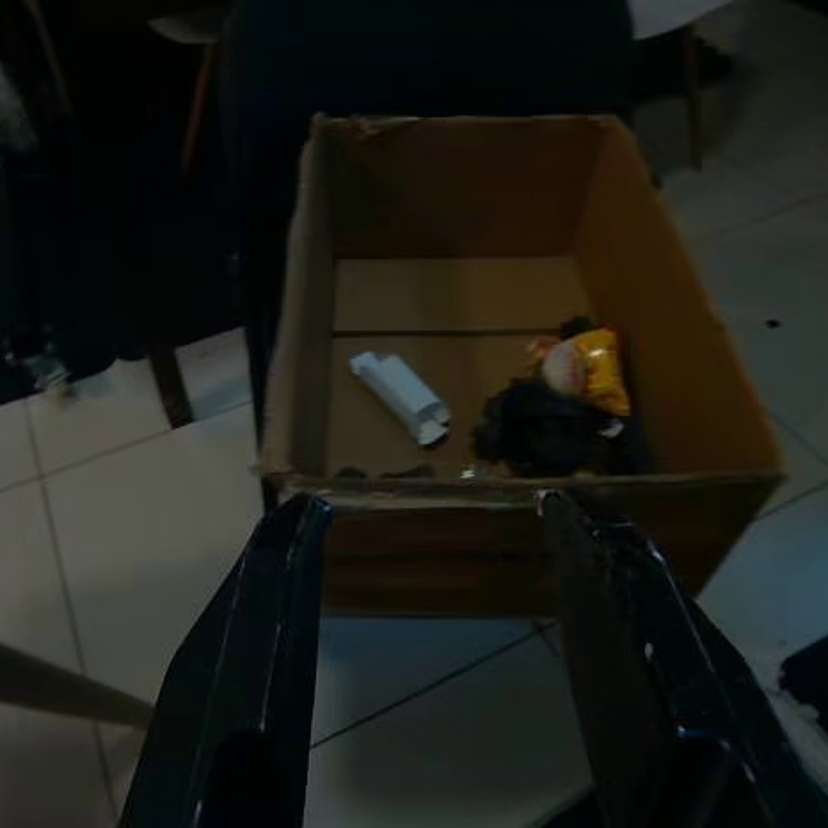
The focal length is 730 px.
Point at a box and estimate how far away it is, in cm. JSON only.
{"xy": [453, 237], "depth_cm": 80.2}
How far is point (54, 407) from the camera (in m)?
1.183
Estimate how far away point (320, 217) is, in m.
0.691
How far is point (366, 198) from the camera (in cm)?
76.3
